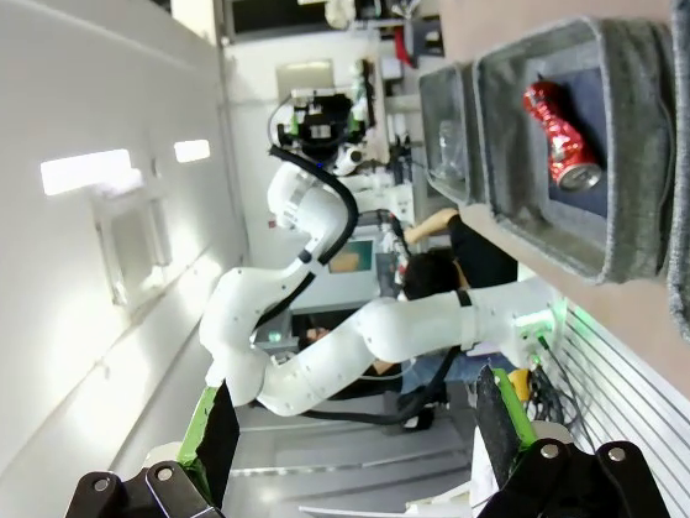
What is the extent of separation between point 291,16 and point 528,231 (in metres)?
5.603

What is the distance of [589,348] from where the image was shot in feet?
2.345

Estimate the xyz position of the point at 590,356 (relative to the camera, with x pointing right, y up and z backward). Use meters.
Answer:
(0.440, -0.172, -0.712)

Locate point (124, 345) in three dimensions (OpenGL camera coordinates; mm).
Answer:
(-1405, -545, -2600)

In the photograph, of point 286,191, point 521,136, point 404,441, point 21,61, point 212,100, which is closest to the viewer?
point 521,136

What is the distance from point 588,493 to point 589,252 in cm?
39.8

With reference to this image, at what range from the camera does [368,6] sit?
418.5cm

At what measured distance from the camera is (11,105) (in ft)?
5.505

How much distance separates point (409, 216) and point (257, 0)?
4.440 meters

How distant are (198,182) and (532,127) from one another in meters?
4.218

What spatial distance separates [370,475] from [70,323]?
270.9 centimetres

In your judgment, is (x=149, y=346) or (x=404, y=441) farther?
(x=404, y=441)

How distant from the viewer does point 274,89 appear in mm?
5324

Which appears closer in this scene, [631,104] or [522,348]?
[631,104]

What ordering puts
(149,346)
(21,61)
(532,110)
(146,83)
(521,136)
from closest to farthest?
(532,110) < (521,136) < (21,61) < (149,346) < (146,83)

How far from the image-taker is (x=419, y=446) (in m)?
3.826

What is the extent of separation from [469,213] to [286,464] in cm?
347.7

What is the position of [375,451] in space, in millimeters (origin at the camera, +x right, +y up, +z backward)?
(283, -1741, -3827)

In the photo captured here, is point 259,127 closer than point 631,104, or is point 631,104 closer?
point 631,104

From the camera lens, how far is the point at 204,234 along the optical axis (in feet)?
14.230

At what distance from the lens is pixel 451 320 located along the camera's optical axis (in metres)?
0.866

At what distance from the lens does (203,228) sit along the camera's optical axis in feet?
14.162

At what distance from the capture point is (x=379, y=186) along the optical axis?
7.784 ft
